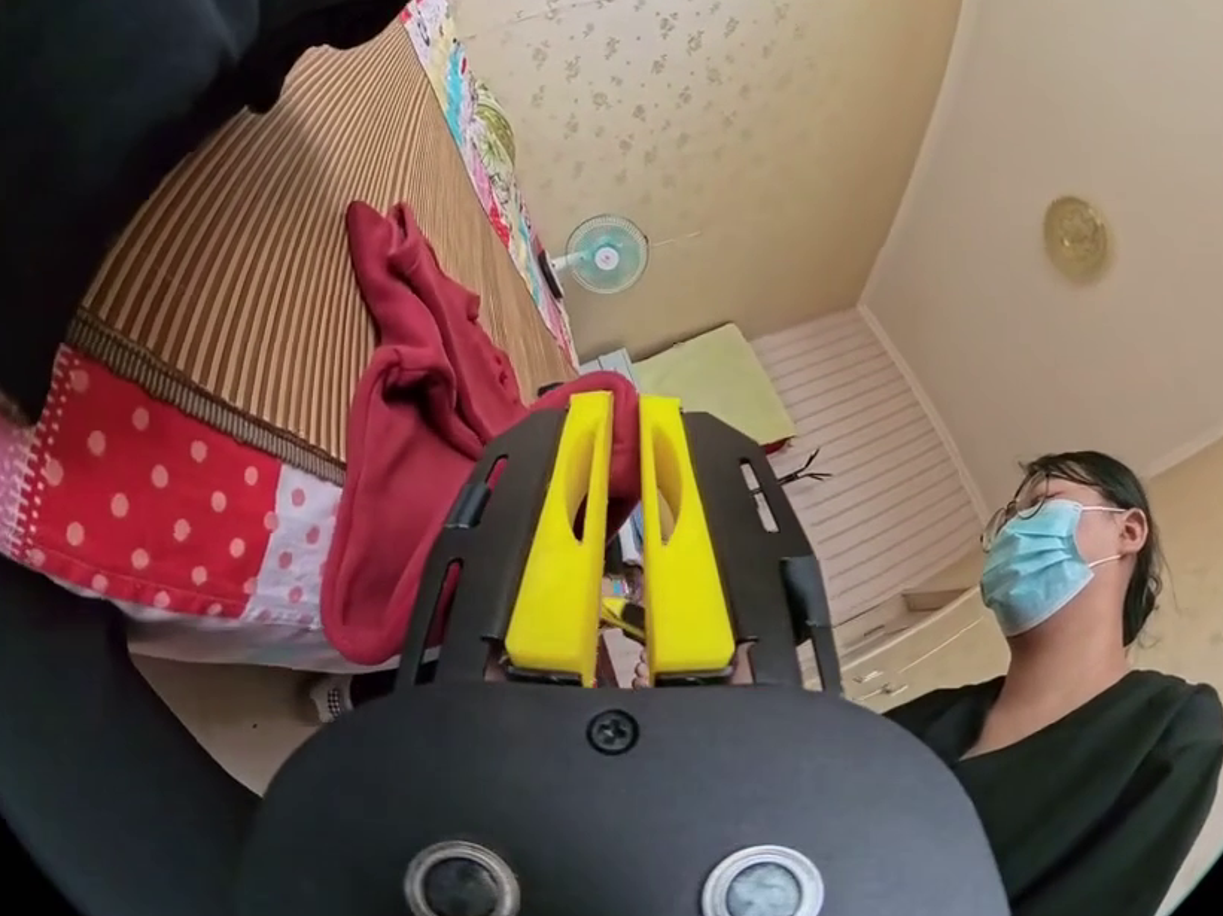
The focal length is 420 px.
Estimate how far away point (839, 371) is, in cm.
382.4
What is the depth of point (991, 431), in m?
2.74
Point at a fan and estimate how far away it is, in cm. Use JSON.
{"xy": [605, 253], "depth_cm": 223.2}
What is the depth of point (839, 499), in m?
3.37
